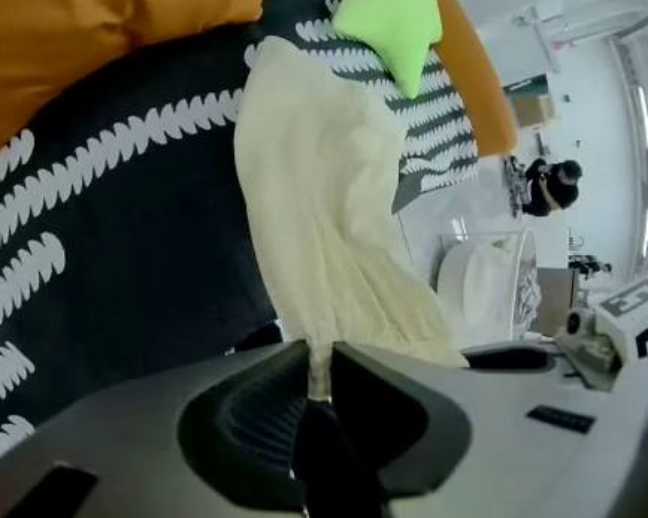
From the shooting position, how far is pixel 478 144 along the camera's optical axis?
1.589ft

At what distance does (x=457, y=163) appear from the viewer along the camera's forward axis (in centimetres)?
52.1

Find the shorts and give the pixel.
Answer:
(327, 229)

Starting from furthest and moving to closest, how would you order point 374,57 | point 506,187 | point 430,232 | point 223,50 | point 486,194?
point 506,187 > point 486,194 > point 430,232 > point 374,57 > point 223,50

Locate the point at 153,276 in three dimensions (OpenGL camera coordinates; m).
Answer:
(-0.185, -0.023, -0.210)

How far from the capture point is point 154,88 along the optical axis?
0.177 meters

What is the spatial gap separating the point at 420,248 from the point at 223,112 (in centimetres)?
109.2

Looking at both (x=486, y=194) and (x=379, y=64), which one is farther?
(x=486, y=194)

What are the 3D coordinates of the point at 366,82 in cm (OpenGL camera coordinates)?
(8.0, 31.6, -33.4)

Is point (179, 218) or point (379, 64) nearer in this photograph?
point (179, 218)

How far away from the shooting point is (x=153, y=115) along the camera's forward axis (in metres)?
0.183

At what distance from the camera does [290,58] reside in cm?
21.3

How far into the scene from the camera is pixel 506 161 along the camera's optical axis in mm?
1940

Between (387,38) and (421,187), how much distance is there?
1.046 ft

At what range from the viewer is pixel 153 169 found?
0.638ft

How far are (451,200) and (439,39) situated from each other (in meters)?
1.075

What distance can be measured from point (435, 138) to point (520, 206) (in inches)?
100.73

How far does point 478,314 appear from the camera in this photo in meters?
1.094
